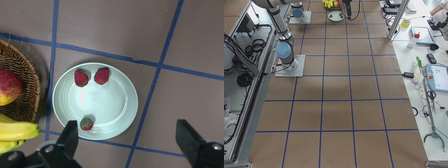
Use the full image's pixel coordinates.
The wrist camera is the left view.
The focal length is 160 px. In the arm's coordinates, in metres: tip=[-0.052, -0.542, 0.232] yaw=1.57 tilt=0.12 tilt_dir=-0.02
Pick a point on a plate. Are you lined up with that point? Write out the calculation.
Plate: at (129, 105)
Spot straight below the gripper: (122, 68)
Offset right in the picture: about 0.017 m
Offset up in the picture: about -0.086 m
Picture right, in the arm's axes = (cos(yaw), sin(yaw)) = (cos(1.57), sin(1.57)) = (0.001, 1.000)
Picture up, in the arm's axes = (-sin(yaw), cos(yaw)) = (-1.000, 0.001)
Move = offset right * picture right + offset up * picture up = 0.017 * (0.001, 1.000) + (-0.086) * (-1.000, 0.001) = (0.086, 0.017) m
Target = tip + move = (-0.052, -0.542) + (0.086, 0.017) = (0.034, -0.525) m
Distance to move = sqrt(0.086^2 + 0.017^2) = 0.088 m
Lined up (within 0.02 m)? 0.088 >= 0.02, so no
